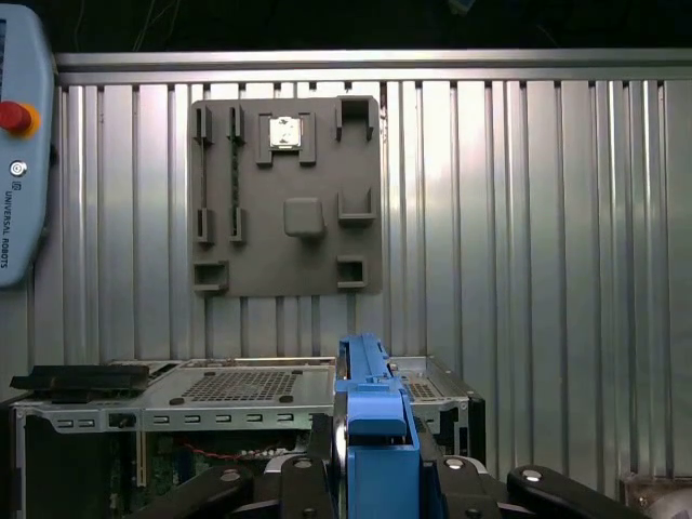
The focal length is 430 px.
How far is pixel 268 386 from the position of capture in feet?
1.156

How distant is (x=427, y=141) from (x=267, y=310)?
0.259m

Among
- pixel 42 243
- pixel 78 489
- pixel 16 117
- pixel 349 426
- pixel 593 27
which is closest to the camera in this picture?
pixel 349 426

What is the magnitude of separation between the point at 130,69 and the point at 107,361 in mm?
328

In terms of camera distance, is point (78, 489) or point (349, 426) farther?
point (78, 489)

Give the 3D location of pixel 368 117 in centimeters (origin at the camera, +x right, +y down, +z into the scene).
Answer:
(2.4, -15.9, 45.8)

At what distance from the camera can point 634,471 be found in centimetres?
47.4

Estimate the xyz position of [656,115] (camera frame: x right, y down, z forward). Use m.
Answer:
(0.354, -0.171, 0.482)

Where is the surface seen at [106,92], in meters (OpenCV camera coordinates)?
(-0.267, -0.192, 0.471)

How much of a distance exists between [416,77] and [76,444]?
0.502 meters

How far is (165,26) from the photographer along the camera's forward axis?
1.292 metres

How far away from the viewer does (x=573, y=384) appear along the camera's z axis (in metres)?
0.473

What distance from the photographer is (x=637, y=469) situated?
1.557 feet

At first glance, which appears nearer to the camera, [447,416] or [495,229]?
[447,416]

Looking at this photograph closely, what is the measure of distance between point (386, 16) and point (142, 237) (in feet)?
3.777

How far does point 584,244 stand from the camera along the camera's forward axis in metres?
0.475

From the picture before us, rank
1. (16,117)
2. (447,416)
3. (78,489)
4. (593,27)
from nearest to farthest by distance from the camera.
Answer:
(447,416) < (78,489) < (16,117) < (593,27)

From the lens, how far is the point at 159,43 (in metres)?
1.293

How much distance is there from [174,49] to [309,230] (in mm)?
1255

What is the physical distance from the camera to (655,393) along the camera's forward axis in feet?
1.557

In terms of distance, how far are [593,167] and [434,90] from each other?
0.653 ft

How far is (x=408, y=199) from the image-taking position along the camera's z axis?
1.559ft

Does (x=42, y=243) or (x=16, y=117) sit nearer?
(x=16, y=117)
